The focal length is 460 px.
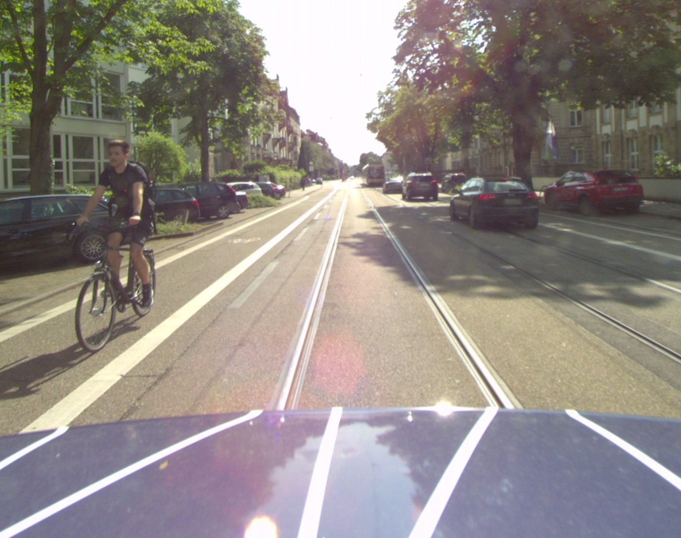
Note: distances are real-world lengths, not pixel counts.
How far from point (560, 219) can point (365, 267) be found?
35.7 ft

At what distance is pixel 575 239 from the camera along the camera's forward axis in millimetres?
11180

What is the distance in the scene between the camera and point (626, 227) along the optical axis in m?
13.7

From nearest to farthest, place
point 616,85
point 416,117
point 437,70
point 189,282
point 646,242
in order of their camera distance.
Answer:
point 189,282
point 646,242
point 616,85
point 437,70
point 416,117

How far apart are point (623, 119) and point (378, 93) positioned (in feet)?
139

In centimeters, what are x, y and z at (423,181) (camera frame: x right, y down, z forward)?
(473, -499, 2557)

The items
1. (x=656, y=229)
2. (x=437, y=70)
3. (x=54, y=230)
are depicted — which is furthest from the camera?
(x=437, y=70)

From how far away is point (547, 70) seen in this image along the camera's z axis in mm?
18609

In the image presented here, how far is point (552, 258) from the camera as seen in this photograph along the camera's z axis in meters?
8.78

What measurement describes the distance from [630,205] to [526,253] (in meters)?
8.37

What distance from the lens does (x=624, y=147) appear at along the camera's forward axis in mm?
30890

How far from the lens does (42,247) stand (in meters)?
8.57

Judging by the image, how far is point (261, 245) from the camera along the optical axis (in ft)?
38.9

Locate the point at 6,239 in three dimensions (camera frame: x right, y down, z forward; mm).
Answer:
(-5943, -545, 8146)

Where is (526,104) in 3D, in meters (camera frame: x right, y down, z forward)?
(9.26, -8.11, 21.62)

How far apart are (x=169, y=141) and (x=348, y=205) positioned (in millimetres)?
12341

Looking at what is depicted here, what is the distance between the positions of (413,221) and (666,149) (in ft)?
68.5

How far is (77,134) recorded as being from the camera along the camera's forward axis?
23080 millimetres

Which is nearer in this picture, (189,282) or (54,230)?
(189,282)

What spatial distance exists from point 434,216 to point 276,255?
9.23 m

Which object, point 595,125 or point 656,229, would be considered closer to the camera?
point 656,229

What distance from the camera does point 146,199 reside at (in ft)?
17.0

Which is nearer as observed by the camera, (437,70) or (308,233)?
(308,233)
